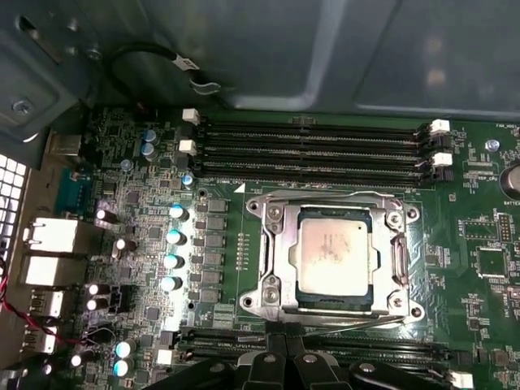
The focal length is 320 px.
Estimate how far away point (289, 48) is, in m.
0.157
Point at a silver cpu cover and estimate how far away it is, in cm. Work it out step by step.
Pixel: (333, 263)
Endpoints: (260, 257), (407, 259)
Size in pixels = sqrt((407 - 260)^2 + (259 - 257)^2) = 147 px
Real size ≈ 8.3 cm
Distance from the camera = focal length * real size / size in pixels = 320 * 8.3 / 147 = 18.1 cm
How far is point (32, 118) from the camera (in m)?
0.146
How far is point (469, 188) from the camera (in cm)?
19.4
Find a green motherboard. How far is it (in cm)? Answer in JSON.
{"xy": [465, 237], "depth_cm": 18.7}
